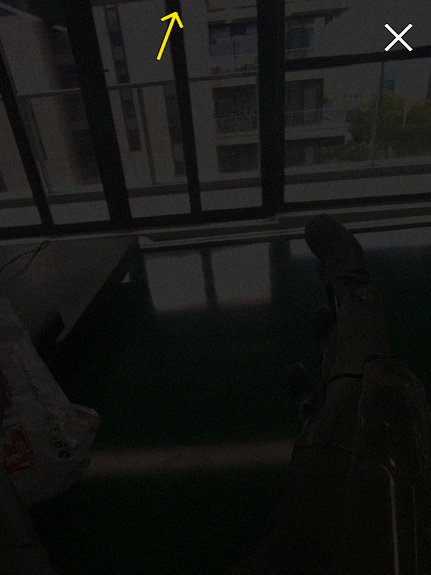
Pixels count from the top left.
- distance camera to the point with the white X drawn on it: 2.66 meters
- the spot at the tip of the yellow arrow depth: 2.56 meters
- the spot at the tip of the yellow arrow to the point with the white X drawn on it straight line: 1.45 meters
